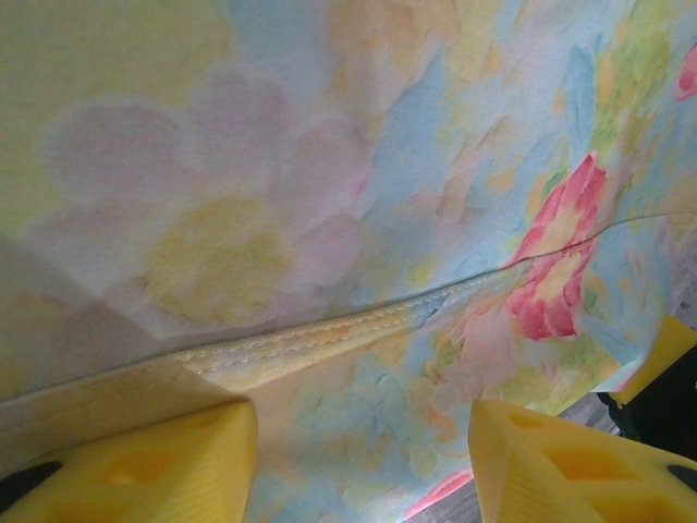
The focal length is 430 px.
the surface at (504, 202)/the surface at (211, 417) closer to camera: the surface at (211, 417)
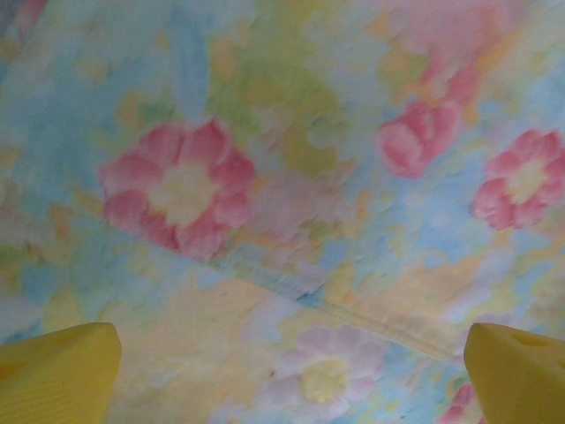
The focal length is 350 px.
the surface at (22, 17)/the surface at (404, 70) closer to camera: the surface at (22, 17)
